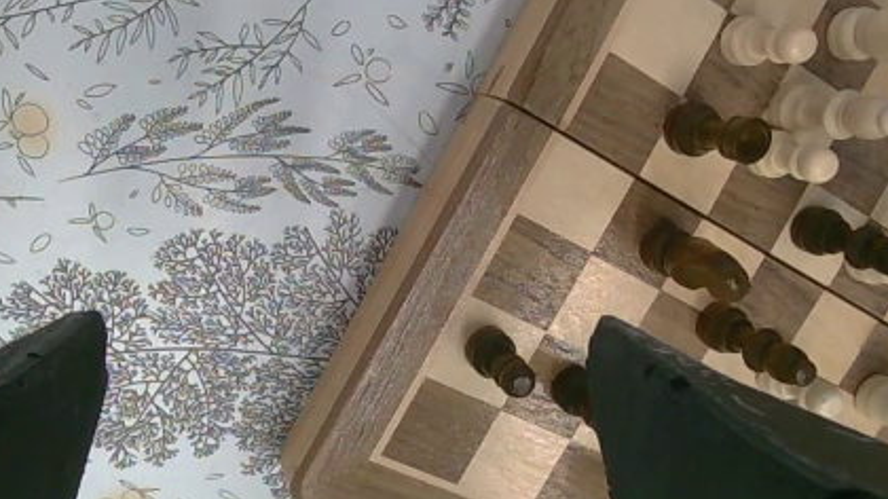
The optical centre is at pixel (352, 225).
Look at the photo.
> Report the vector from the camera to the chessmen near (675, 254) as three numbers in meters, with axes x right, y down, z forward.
0.102, 0.009, 0.260
